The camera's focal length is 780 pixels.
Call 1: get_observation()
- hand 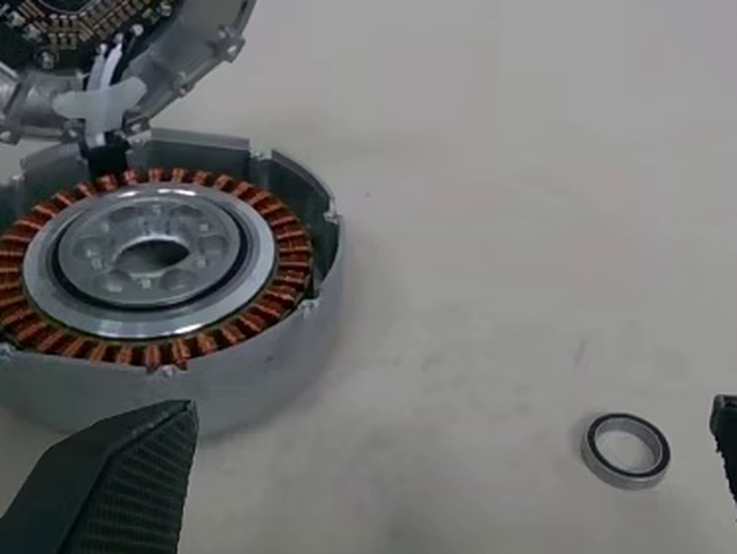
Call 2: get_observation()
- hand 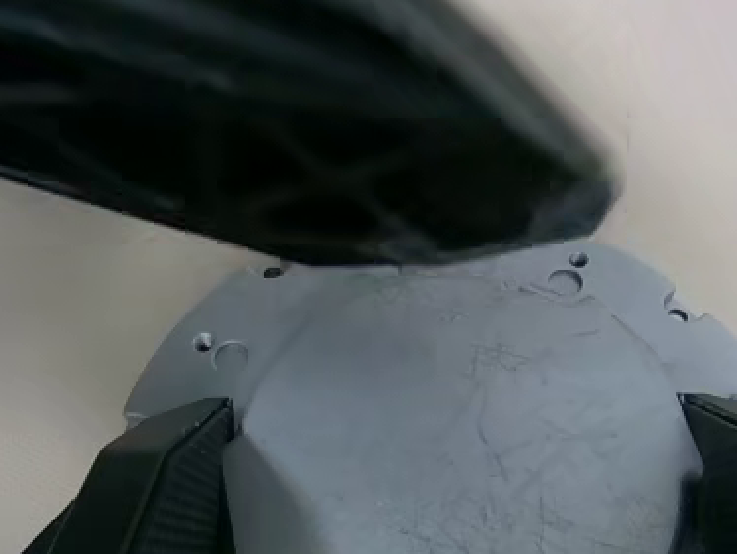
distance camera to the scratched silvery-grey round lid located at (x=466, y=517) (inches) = 3
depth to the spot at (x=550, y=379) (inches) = 4
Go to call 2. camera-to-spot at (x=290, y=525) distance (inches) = 3
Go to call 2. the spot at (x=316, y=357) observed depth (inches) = 4
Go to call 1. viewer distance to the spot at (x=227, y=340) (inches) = 6
